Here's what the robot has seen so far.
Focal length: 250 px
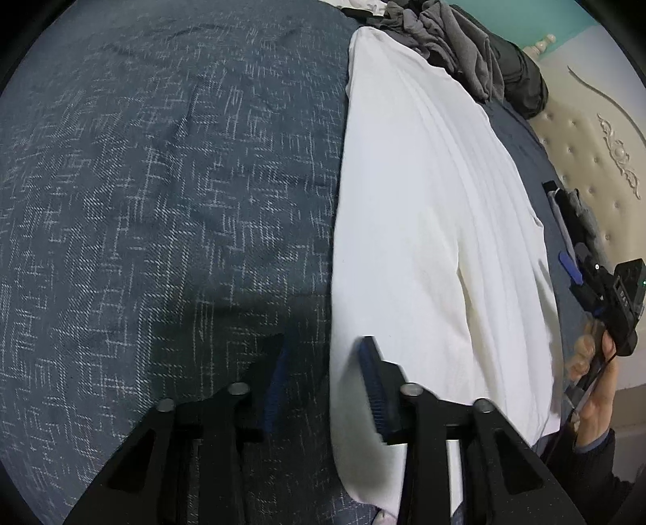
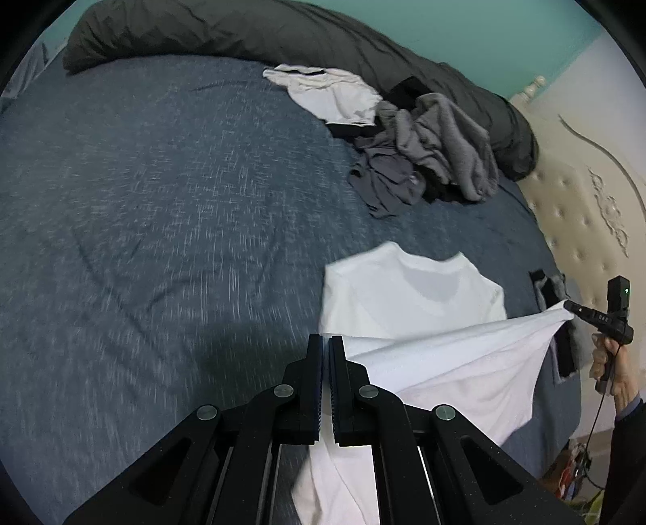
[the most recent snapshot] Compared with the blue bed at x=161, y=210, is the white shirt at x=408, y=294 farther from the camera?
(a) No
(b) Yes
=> b
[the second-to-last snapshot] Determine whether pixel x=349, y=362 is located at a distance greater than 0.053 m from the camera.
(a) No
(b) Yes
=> b
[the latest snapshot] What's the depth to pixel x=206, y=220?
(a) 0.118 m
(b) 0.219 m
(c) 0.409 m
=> b
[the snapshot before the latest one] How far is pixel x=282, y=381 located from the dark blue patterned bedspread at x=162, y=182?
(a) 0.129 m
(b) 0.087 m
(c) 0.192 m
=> b
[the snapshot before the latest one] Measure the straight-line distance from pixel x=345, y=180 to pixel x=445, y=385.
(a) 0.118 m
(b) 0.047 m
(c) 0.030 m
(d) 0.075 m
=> a
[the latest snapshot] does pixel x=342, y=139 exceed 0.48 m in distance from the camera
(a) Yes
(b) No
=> b
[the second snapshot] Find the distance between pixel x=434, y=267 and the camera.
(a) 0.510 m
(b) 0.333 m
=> b
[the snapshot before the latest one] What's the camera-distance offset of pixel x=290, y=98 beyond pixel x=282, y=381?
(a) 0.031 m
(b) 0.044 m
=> b
